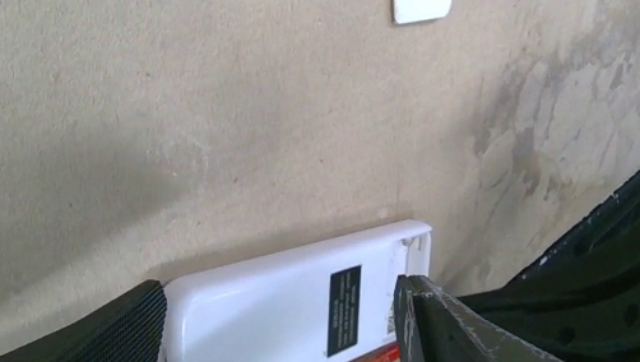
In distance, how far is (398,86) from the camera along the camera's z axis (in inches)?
9.41

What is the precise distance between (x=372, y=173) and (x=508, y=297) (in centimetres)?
8.6

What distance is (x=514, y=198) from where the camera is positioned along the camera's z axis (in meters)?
0.330

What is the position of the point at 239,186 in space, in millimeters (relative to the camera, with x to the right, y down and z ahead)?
(-29, 2, 195)

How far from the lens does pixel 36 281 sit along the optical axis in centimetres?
15.5

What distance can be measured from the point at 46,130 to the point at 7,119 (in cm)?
1.0

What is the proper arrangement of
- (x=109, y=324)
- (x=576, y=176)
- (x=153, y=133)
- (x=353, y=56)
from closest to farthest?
(x=109, y=324) < (x=153, y=133) < (x=353, y=56) < (x=576, y=176)

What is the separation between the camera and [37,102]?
0.146 m

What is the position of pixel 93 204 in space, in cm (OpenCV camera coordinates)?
(-6.7, 0.7, 16.1)

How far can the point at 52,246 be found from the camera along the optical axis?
156 millimetres

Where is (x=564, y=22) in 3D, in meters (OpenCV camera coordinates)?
(0.144, -0.093, 0.324)

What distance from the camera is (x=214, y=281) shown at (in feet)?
0.595

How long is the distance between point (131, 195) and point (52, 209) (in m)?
0.023

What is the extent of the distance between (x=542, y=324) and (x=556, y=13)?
0.601ft

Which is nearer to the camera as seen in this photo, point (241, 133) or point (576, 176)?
point (241, 133)

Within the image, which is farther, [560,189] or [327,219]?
[560,189]

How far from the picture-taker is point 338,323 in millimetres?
219

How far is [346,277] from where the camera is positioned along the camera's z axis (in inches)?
8.50

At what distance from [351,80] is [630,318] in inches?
5.37

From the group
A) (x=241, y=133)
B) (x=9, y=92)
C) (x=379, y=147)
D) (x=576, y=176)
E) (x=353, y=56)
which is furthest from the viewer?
(x=576, y=176)

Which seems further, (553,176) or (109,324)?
(553,176)

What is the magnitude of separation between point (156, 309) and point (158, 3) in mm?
89

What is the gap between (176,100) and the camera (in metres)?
0.172
